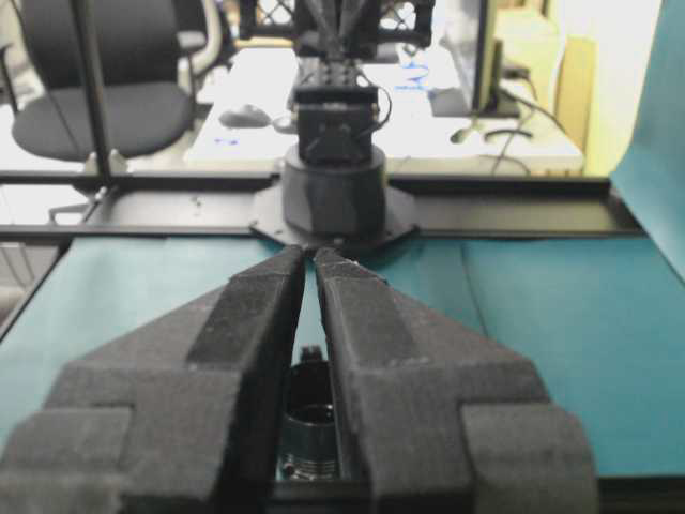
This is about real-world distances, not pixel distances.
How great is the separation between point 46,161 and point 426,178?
1.209 metres

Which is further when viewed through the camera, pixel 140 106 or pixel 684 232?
pixel 140 106

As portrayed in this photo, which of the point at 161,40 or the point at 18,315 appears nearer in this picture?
the point at 18,315

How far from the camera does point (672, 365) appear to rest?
571 millimetres

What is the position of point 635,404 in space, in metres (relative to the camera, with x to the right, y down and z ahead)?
(0.226, 0.104, 0.530)

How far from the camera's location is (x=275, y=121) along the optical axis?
118.6 centimetres

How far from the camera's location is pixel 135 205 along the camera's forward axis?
809 mm

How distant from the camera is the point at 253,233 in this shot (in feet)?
2.411

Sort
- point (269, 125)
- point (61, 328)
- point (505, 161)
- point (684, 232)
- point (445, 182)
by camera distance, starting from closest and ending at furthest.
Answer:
point (61, 328) < point (684, 232) < point (445, 182) < point (505, 161) < point (269, 125)

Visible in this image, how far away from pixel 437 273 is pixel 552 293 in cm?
11.1

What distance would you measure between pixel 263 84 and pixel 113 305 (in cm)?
85.3

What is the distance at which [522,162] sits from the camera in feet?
3.485

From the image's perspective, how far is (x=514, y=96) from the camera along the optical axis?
4.209ft

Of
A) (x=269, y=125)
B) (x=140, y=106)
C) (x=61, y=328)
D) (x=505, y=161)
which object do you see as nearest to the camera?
(x=61, y=328)

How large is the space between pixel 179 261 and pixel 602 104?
4.843 feet

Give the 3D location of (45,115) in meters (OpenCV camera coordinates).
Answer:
(-0.770, -0.400, 1.829)

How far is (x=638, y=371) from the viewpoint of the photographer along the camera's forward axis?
56.4cm

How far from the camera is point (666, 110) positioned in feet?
2.284

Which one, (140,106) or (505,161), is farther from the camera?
(140,106)

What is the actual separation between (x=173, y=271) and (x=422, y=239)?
26.1 centimetres

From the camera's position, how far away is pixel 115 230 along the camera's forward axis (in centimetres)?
73.6

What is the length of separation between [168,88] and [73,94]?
0.846 ft

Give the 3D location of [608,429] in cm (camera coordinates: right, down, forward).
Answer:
(19.7, 11.8, 50.6)
